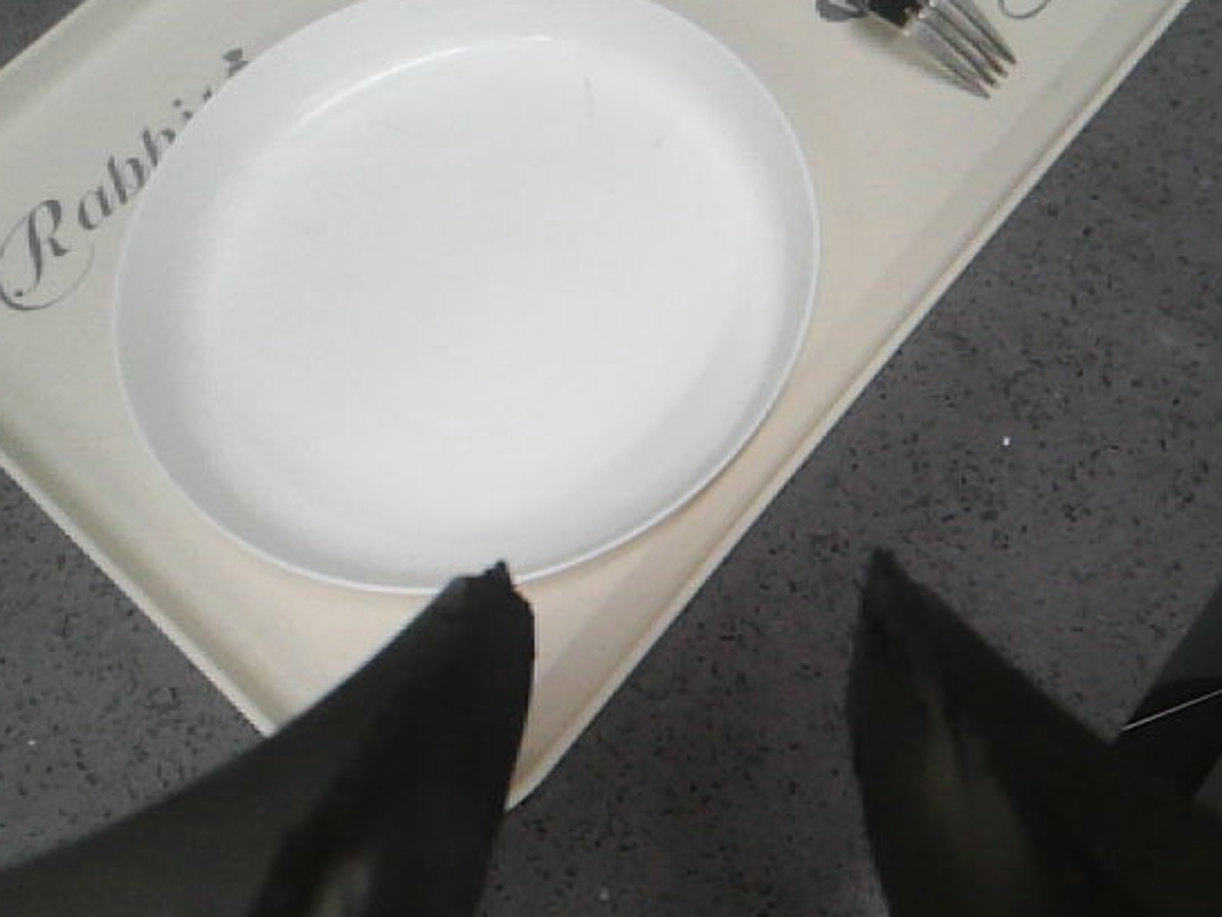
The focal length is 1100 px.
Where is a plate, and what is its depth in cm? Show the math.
Pixel: (470, 273)
Edges: (115, 326), (817, 235)
Apparent size = √((817 − 115)² + (326 − 235)²) = 708 px
True size ≈ 18.4 cm
Distance = focal length × true size / apparent size = 1100 × 18.4 / 708 = 28.6 cm
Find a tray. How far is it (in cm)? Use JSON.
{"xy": [919, 167], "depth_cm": 31.0}
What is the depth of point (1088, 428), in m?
0.276
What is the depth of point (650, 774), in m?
0.250
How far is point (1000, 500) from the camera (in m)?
0.271
